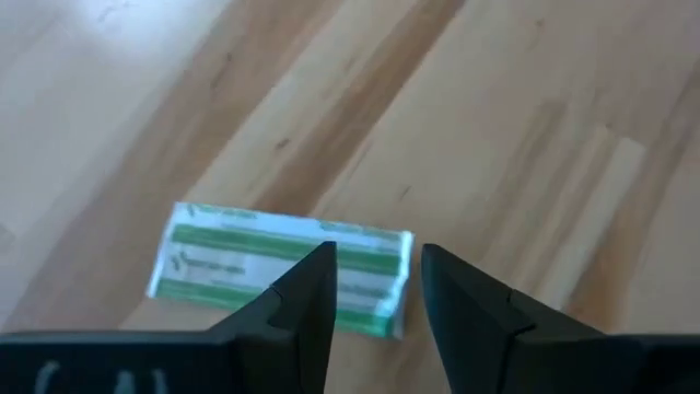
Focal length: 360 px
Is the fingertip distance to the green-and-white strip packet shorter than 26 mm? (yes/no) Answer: no
